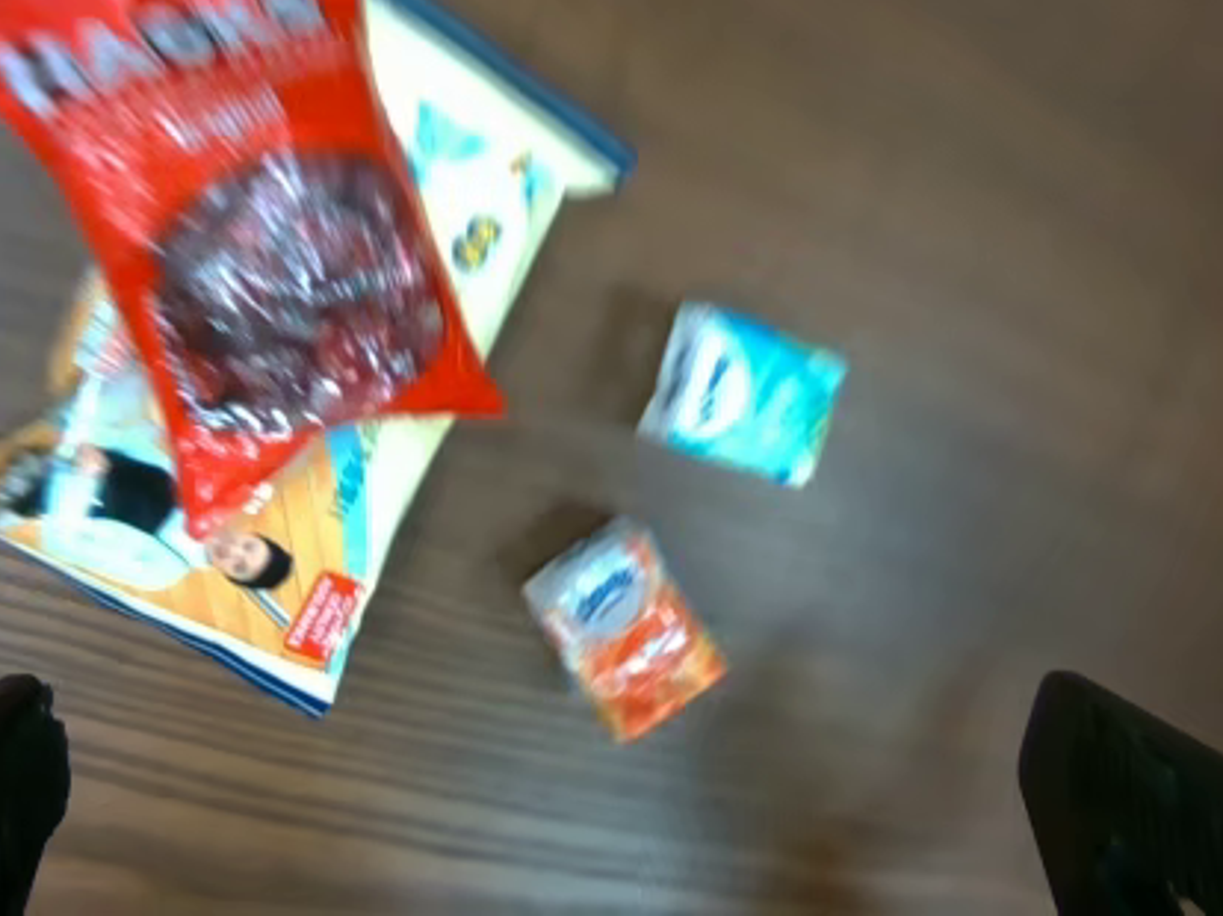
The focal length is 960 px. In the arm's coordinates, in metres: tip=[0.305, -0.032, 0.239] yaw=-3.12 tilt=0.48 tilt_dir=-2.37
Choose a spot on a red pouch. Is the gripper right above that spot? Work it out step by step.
Red pouch: at (160, 48)
Going straight down, the gripper lands at: (303, 422)
Gap right in the picture ≈ -0.034 m
Gap up in the picture ≈ 0.102 m
Picture right, in the arm's axes = (cos(yaw), sin(yaw)) = (cos(-3.12), sin(-3.12)) = (-1.000, -0.022)
Picture up, in the arm's axes = (-sin(yaw), cos(yaw)) = (0.022, -1.000)
Move = gap right × picture right + gap up × picture up = -0.034 × (-1.000, -0.022) + 0.102 × (0.022, -1.000) = (0.036, -0.101) m
New position = tip + move = (0.305, -0.032) + (0.036, -0.101) = (0.341, -0.133) m
Distance to move = √(0.036² + (-0.101)²) = 0.107 m
Lined up (within 0.02 m)? 0.107 ≥ 0.02, so no
